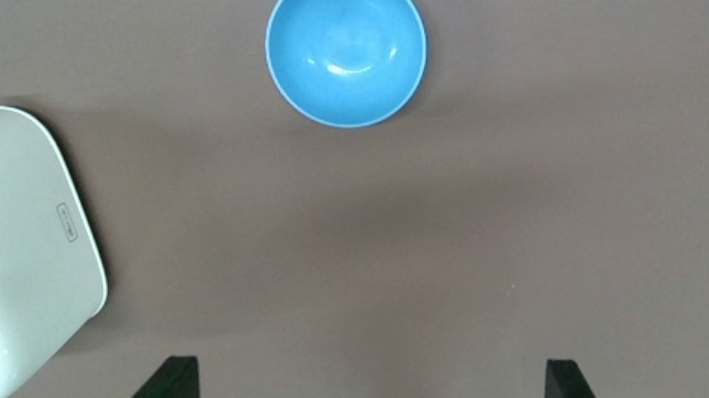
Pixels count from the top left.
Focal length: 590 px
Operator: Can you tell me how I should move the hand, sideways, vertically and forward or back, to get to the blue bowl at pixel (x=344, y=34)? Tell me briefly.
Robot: The fingertips need to go 2.0 in left, 5.3 in up and 14.6 in forward.
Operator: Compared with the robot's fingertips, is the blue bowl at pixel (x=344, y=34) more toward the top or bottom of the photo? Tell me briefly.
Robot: The blue bowl at pixel (x=344, y=34) is nearer the top of the photo than the robot's fingertips.
